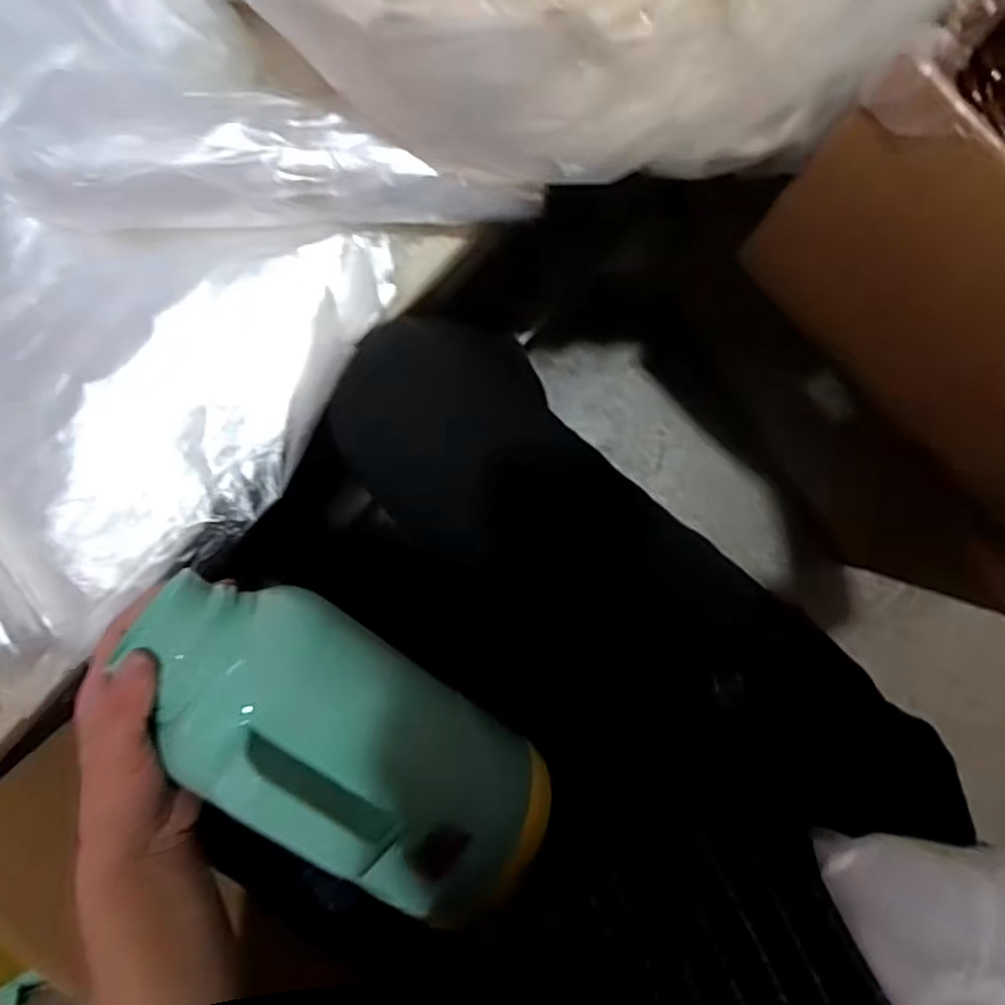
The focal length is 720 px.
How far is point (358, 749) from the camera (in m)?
0.364
